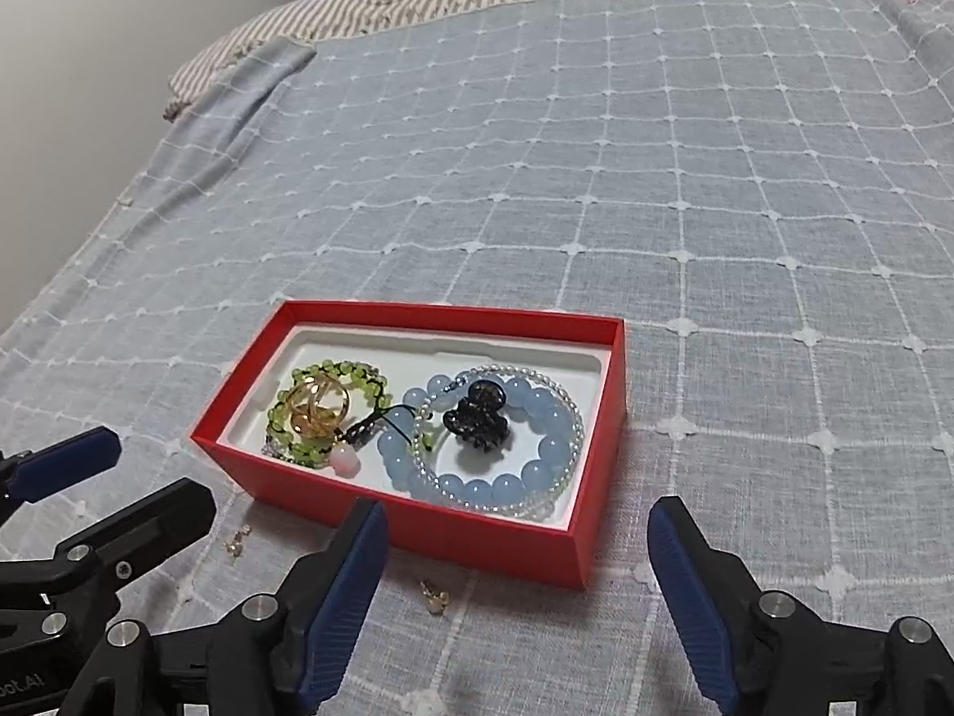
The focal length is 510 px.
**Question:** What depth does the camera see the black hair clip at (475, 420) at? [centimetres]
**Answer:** 19.5 cm

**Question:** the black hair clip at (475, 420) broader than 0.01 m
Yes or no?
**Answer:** yes

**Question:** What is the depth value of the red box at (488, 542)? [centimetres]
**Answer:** 16.5 cm

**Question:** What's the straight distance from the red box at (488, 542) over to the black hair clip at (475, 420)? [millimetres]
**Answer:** 50 mm

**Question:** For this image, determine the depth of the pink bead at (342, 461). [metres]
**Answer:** 0.196 m

